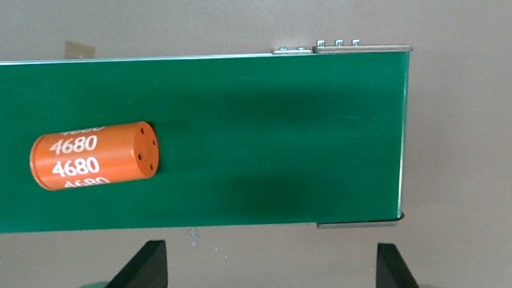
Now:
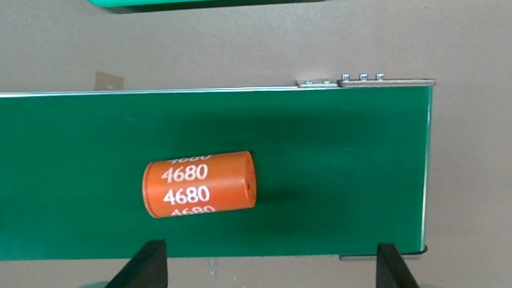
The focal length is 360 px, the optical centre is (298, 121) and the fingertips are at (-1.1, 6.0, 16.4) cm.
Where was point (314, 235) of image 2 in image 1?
[290, 204]
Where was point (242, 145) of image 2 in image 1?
[211, 115]
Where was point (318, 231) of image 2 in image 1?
[294, 199]
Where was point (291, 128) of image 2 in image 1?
[264, 96]
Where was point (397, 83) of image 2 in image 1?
[373, 49]
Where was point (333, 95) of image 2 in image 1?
[308, 62]
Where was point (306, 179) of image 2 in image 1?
[280, 148]
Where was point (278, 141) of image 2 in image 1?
[250, 110]
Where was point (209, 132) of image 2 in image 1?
[179, 102]
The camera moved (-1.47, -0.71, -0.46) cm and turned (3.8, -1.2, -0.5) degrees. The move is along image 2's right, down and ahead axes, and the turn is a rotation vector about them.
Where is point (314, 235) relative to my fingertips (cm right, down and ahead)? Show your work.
Same point in image 1: (290, 204)
Lens distortion: small
Without the rotation = (290, 204) rotated by (-3.8, 1.2, 0.5) degrees = (297, 230)
Parallax in x = 297 − 314 = -17 px
Pixels from centre = 297 − 298 = -1 px
Depth = (focal length × move right − pixels from centre × move ahead) ÷ parallax = (360 × (-1.47) − (-1) × (-0.46)) ÷ (-17) = (-529.2 − 0.46) ÷ (-17) = -529.66 ÷ (-17) = 31.2 cm
Right of the camera = (x − centre x) × depth ÷ focal length = (314 − 298) × 31.2 ÷ 360 = 1.4 cm
Down from the camera = (y − centre y) × depth ÷ focal length = (235 − 121) × 31.2 ÷ 360 = 9.9 cm
From the fingertips = (right, down, depth) − fingertips = (1.4, 9.9, 31.2) − (-1.1, 6.0, 16.4) = (2.5, 3.9, 14.8) cm
Between the fingers? no
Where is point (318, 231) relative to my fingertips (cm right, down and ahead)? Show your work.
Same point in image 1: (294, 199)
Lens distortion: small
Without the rotation = (294, 199) rotated by (-3.8, 1.2, 0.5) degrees = (301, 224)
Parallax in x = 301 − 318 = -17 px
Pixels from centre = 301 − 298 = 3 px
Depth = (focal length × move right − pixels from centre × move ahead) ÷ parallax = (360 × (-1.47) − 3 × (-0.46)) ÷ (-17) = (-529.2 − (-1.38)) ÷ (-17) = -527.82 ÷ (-17) = 31.0 cm
Right of the camera = (x − centre x) × depth ÷ focal length = (318 − 298) × 31.0 ÷ 360 = 1.7 cm
Down from the camera = (y − centre y) × depth ÷ focal length = (231 − 121) × 31.0 ÷ 360 = 9.5 cm
From the fingertips = (right, down, depth) − fingertips = (1.7, 9.5, 31.0) − (-1.1, 6.0, 16.4) = (2.8, 3.5, 14.6) cm
Between the fingers? no
